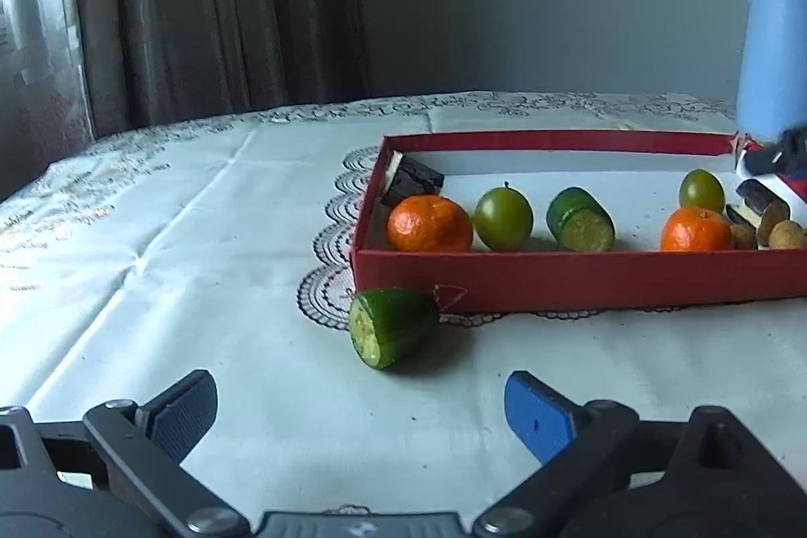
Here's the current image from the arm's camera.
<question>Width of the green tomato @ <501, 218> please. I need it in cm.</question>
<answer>Approximately 3.4 centimeters.</answer>
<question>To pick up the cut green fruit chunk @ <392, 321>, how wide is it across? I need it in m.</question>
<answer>Approximately 0.036 meters.</answer>
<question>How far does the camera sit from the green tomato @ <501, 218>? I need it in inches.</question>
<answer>Approximately 10.2 inches.</answer>
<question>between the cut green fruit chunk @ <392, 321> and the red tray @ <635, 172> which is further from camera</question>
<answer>The red tray.</answer>
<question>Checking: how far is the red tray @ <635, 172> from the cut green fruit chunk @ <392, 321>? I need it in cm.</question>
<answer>Approximately 27.9 centimeters.</answer>
